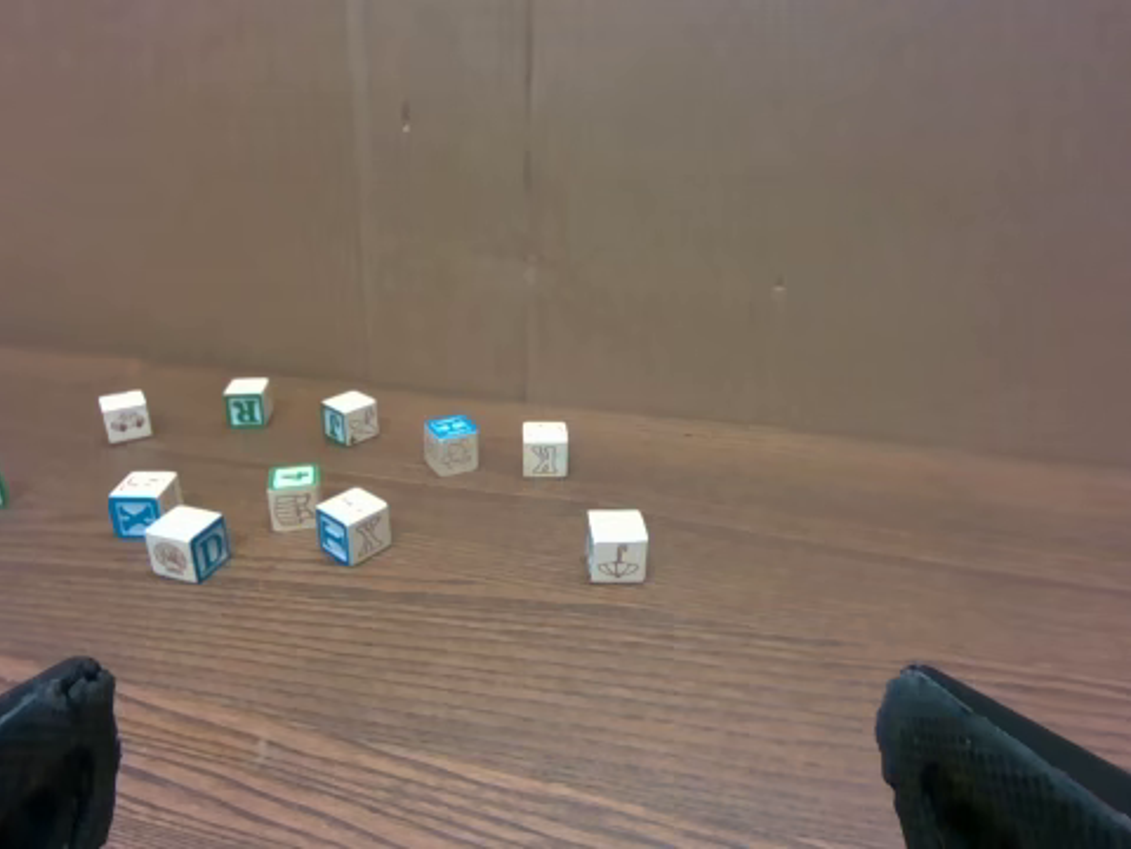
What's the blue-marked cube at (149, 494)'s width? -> Just about 3.8 cm.
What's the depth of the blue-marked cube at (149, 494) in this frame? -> Approximately 45.5 cm.
